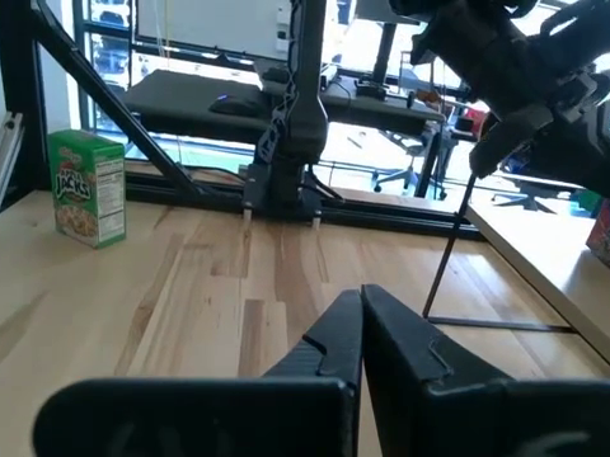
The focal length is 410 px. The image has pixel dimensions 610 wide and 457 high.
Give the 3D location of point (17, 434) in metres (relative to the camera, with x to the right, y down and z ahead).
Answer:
(-0.191, 0.137, 0.281)

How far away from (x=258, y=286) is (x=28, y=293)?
0.738 ft

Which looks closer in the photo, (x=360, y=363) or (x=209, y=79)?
(x=360, y=363)

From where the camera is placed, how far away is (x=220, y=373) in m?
0.354

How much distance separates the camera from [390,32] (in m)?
1.412

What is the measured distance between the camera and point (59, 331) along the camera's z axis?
14.52 inches

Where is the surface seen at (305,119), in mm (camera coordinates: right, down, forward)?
(2, -155, 589)

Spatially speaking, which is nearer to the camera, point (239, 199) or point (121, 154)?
point (121, 154)

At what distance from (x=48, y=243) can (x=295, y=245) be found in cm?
30.0

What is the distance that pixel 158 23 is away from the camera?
3.021 m

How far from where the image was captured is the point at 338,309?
8.8cm

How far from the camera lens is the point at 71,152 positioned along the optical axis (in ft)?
1.520

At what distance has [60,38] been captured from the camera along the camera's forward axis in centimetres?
52.6

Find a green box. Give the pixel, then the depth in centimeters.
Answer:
[88,188], 46.7 centimeters

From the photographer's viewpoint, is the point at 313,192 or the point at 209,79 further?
the point at 209,79

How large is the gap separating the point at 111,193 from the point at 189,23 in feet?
9.771

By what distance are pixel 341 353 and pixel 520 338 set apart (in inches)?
18.86

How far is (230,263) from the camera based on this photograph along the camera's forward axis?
1.697 ft
